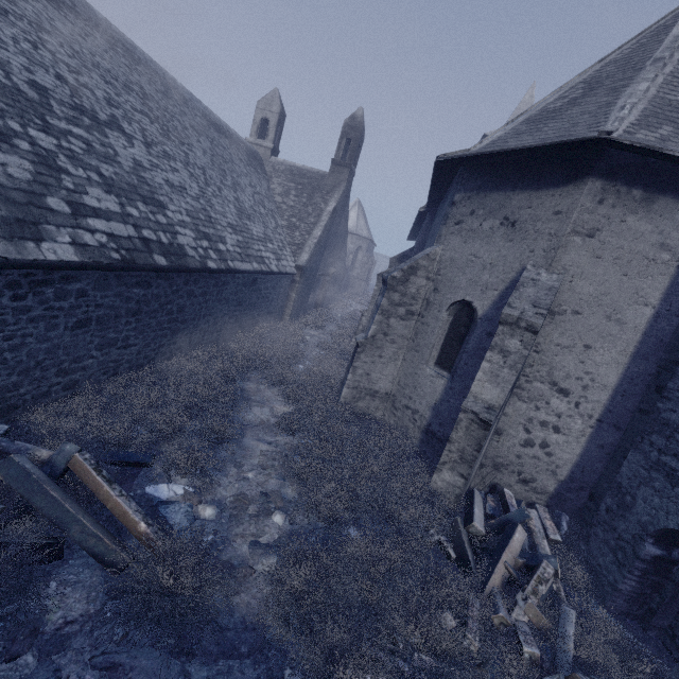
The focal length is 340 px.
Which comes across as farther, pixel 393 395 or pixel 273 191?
pixel 273 191

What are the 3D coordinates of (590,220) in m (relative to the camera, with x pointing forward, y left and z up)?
(6.32, -4.67, 2.22)

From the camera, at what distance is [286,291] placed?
665 inches

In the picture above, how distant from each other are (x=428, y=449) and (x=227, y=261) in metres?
7.80

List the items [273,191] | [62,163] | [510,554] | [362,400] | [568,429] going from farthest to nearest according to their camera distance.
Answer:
[273,191] → [362,400] → [568,429] → [62,163] → [510,554]

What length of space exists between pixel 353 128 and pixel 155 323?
18625 mm

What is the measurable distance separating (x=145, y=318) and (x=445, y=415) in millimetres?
7292

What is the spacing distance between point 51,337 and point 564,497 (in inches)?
406

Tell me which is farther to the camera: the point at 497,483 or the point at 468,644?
the point at 497,483

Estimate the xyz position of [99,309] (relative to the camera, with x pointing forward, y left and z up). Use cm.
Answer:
(632, 447, 56)

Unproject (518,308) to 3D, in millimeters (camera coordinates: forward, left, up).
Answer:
(6176, -3252, 569)

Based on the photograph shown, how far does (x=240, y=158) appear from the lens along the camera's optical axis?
17531mm

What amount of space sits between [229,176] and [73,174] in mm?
9067

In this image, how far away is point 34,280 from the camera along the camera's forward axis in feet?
16.5

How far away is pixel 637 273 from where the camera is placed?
6.33 meters

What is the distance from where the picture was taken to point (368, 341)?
9.30 m

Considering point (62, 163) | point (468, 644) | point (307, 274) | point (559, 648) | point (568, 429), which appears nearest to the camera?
point (468, 644)

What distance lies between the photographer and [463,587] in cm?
479

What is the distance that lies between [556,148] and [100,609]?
9.64 metres

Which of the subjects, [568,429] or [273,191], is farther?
[273,191]

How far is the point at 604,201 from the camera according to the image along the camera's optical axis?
6.22 metres

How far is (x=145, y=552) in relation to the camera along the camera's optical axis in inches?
155

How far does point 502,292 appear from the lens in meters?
7.36
